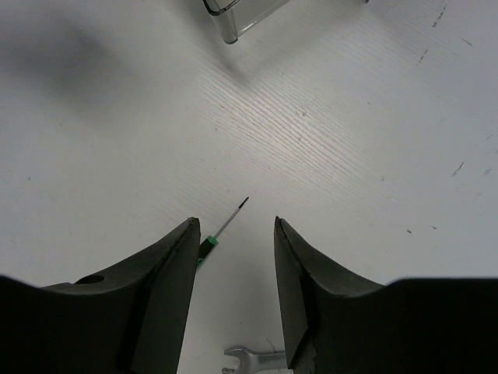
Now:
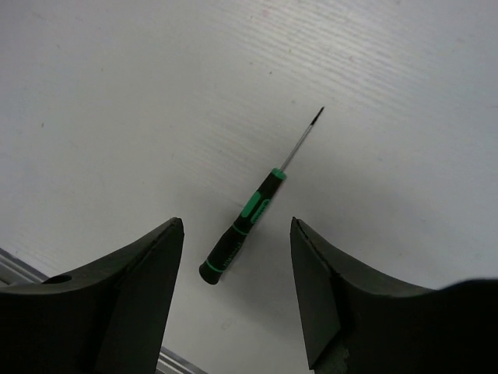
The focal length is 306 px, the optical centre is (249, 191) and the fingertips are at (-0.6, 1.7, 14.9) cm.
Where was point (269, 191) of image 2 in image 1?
[203, 253]
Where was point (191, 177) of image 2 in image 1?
[145, 234]
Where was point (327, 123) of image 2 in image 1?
[250, 207]
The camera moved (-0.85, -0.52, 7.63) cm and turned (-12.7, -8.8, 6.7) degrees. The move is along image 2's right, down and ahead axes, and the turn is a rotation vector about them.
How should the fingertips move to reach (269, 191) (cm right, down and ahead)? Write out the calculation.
Same point in image 1: (203, 253)
Lens distortion: small
Corrected for the turn = (203, 253) rotated by (12.7, 8.8, -6.7) degrees = (254, 186)
Parallax in x = 254 - 269 = -15 px
Pixels from centre = 254 - 249 = 5 px
Depth = (focal length · move right - pixels from centre · move ahead) / parallax = (306 · (-0.85) - 5 · 7.63) / (-15) = (-260.1 - 38.15) / (-15) = -298.25 / (-15) = 19.9 cm
Right of the camera = (x - centre x) · depth / focal length = (269 - 249) · 19.9 / 306 = 1.3 cm
Down from the camera = (y - centre y) · depth / focal length = (191 - 191) · 19.9 / 306 = 0.0 cm
Offset = (right, down, depth) - fingertips = (1.3, 0.0, 19.9) - (-0.6, 1.7, 14.9) = (1.9, -1.7, 5.0) cm
Between the fingers? no
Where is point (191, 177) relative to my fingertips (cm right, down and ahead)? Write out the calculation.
Same point in image 1: (145, 234)
Lens distortion: small
Corrected for the turn = (145, 234) rotated by (12.7, 8.8, -6.7) degrees = (198, 174)
Parallax in x = 198 - 191 = 7 px, too small to triangulate
Depth by eye ≈ 22.6 cm
Right of the camera = (x - centre x) · depth / focal length = (191 - 249) · 22.6 / 306 = -4.3 cm
Down from the camera = (y - centre y) · depth / focal length = (177 - 191) · 22.6 / 306 = -1.0 cm
Offset = (right, down, depth) - fingertips = (-4.3, -1.0, 22.6) - (-0.6, 1.7, 14.9) = (-3.7, -2.7, 7.7) cm
Between the fingers? no
